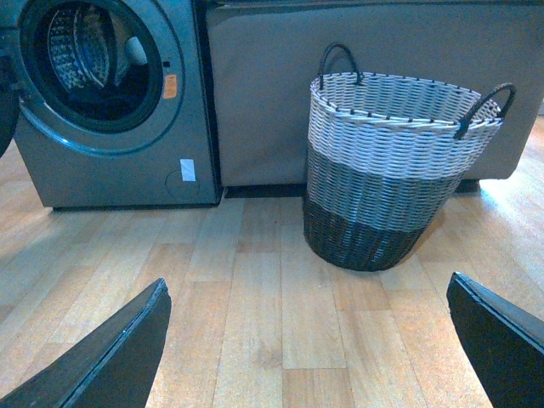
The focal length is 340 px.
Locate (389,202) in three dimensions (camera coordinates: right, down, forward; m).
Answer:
(0.258, -0.012, 0.744)

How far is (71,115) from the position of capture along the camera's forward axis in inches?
38.56

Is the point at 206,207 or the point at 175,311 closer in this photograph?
the point at 175,311

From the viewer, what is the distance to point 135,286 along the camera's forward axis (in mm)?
846

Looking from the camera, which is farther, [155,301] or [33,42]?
[33,42]

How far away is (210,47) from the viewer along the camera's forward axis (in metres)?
0.91

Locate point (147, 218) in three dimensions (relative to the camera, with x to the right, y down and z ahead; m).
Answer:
(-0.407, 0.032, 1.102)

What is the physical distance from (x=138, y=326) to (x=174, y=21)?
93.9cm

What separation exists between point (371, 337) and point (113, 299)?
23.66 inches

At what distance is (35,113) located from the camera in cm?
95.7

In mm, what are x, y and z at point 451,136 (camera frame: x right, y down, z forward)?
(347, -139, 650)

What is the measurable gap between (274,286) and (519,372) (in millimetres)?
783

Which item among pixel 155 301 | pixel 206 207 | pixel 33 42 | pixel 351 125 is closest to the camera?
pixel 155 301

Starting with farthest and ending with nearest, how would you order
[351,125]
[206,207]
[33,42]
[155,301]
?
1. [206,207]
2. [33,42]
3. [351,125]
4. [155,301]

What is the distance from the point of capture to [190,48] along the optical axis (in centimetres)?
88.5

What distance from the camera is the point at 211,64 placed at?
94.1 cm

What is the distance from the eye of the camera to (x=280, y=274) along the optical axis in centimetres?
87.4

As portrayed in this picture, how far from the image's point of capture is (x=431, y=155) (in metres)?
0.67

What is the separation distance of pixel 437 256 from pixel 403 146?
1.330ft

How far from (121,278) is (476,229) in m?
1.02

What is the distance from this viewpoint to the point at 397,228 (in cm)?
78.1

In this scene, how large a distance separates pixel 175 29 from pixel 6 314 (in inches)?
31.21

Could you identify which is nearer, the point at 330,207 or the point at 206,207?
the point at 330,207
